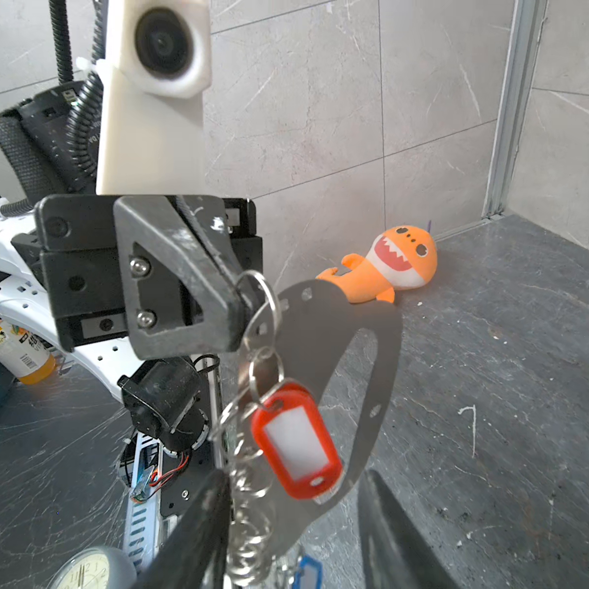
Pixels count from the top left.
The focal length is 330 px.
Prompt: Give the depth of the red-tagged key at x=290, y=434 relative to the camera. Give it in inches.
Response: 3.7 in

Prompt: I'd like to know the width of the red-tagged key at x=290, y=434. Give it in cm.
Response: 1.9 cm

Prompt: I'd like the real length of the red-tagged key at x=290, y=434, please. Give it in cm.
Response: 3.1 cm

